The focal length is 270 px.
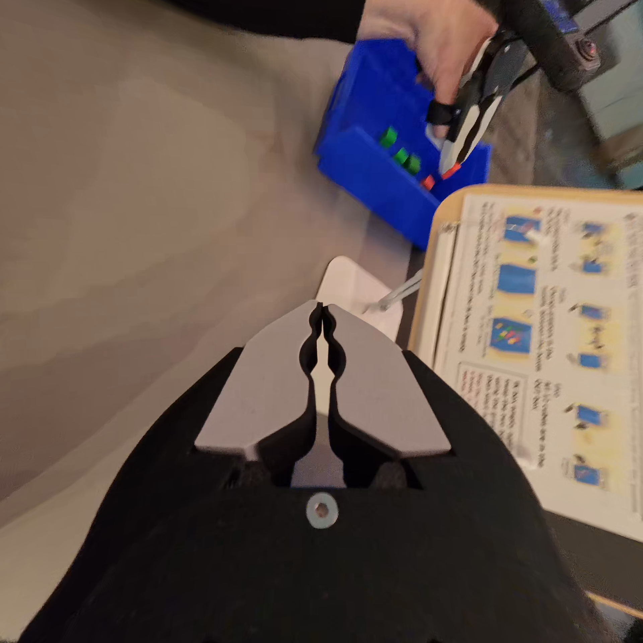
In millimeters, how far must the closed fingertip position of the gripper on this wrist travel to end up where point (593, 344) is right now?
246

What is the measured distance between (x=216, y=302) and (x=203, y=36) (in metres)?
0.329

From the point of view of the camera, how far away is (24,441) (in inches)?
8.67

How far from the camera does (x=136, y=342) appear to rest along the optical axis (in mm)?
268

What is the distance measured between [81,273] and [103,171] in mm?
104

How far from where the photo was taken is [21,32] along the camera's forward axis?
0.241m

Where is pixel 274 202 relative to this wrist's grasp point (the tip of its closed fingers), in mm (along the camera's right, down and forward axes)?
(-64, -154, 221)

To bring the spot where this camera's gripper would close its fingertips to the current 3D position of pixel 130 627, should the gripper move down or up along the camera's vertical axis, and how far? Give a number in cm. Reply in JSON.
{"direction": "down", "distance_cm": 5.0}

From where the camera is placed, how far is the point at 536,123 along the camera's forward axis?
3237 mm

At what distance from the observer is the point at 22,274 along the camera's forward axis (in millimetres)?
228

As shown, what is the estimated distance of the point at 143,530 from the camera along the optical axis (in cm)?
5.1

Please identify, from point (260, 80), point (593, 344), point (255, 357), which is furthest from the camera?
point (260, 80)

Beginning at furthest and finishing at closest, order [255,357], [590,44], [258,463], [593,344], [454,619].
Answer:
1. [590,44]
2. [593,344]
3. [255,357]
4. [258,463]
5. [454,619]

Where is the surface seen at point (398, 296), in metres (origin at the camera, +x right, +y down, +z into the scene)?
(0.112, -0.037, 0.393)

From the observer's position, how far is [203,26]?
0.331m

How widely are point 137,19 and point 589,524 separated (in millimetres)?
622

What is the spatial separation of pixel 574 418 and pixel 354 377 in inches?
9.40

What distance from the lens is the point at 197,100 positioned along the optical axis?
0.320m

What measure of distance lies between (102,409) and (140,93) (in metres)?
0.327

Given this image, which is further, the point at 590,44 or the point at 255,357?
the point at 590,44

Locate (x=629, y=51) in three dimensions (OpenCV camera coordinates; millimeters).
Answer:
(3990, -3508, 3500)

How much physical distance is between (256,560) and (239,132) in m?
0.424

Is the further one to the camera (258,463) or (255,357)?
(255,357)

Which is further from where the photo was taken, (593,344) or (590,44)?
(590,44)

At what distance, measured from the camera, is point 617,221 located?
25.6 cm

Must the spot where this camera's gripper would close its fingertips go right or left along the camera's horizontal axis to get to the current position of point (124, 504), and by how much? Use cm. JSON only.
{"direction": "left", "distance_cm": 4.0}

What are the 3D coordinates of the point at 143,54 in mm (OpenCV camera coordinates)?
(-194, -290, 293)
